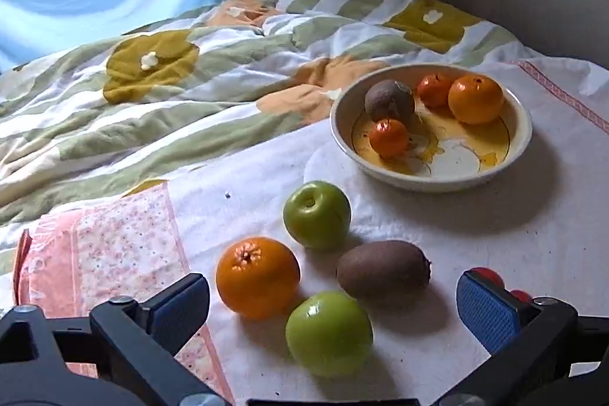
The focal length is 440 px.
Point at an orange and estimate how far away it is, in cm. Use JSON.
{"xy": [255, 274], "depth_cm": 29.1}
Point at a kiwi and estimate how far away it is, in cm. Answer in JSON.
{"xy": [383, 268], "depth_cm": 29.7}
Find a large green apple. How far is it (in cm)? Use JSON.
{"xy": [331, 330], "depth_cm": 25.5}
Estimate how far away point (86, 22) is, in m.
1.30
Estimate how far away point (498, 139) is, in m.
0.42
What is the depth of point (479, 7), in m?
1.23
